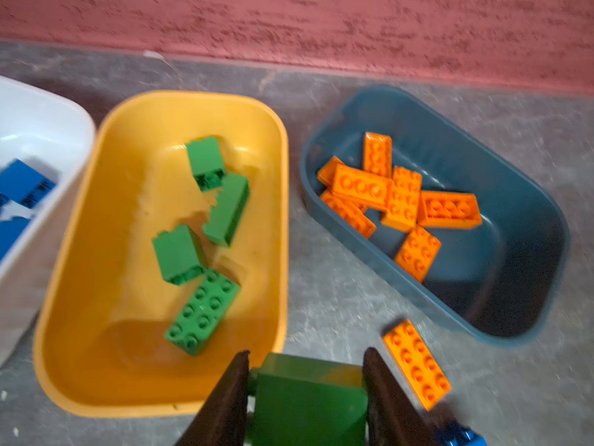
Toward the glossy square blue brick at (19,181), does the yellow tub at (111,369) need to move up or down in the image?
Up

Considering only width, is the orange brick at (420,369) too wide to pass between fingers opened to 8 cm?
No

is the orange brick at (420,369) left or right of the glossy square blue brick at (19,181) in this picture?
Right

Direction check: does moving the glossy square blue brick at (19,181) to the yellow tub at (111,369) mean going left or right in the image?
Right

For reaching the glossy square blue brick at (19,181), does the orange brick at (420,369) go up or down in the picture?
Up

